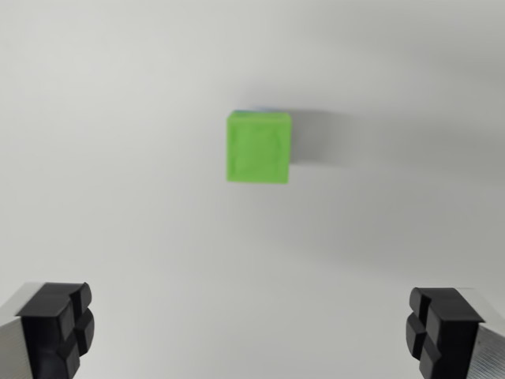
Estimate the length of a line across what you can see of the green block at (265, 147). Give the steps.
True span ≈ 5.2 cm
Edge pixels: (227, 147), (289, 147)
Span in pixels = 289 - 227 = 62 px
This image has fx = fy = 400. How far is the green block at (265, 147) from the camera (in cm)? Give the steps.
Distance = focal length * true span / span in pixels = 400 * 5.2 / 62 = 33.5 cm
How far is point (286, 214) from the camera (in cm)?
46.4
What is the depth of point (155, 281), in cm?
49.0
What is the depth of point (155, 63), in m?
0.420
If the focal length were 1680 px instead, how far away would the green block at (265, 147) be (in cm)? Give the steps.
Distance = focal length * true span / span in pixels = 1680 * 5.2 / 62 = 140.9 cm
